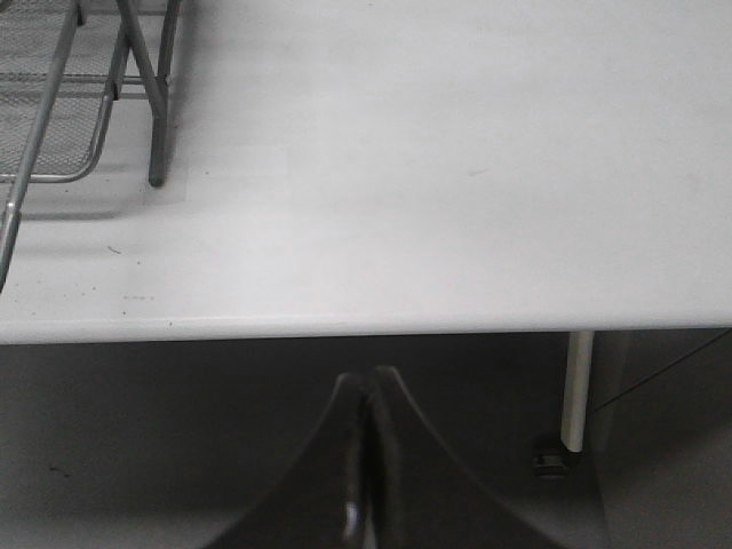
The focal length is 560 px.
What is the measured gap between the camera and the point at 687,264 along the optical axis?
410 millimetres

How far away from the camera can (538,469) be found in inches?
41.49

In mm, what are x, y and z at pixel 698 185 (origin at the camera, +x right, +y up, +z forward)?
(262, 59, 443)

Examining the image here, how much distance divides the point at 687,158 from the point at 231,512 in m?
0.922

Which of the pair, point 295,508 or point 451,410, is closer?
point 295,508

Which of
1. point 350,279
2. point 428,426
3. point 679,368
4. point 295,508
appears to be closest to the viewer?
point 295,508

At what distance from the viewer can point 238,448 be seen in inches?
41.80

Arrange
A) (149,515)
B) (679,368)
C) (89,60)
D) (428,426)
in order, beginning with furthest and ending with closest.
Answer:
1. (149,515)
2. (679,368)
3. (89,60)
4. (428,426)

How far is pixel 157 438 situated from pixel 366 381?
3.550ft

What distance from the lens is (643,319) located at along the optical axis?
0.391 m

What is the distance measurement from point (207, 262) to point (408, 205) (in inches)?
6.01

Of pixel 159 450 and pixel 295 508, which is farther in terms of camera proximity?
pixel 159 450

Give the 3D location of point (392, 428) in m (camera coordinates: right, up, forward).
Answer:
(0.005, -0.026, 0.088)

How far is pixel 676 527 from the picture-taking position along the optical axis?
703 millimetres

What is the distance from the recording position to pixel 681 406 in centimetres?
66.2

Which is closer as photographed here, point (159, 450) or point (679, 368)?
point (679, 368)

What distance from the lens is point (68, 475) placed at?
3.438 ft

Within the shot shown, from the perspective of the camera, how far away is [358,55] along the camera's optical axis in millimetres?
494

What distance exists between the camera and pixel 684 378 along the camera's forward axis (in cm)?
64.6

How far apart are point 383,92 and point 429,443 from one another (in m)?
0.428

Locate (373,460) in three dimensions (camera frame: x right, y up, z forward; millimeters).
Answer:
(2, -31, 89)

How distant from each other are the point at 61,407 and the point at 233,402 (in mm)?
327

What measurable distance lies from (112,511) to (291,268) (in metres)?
0.868
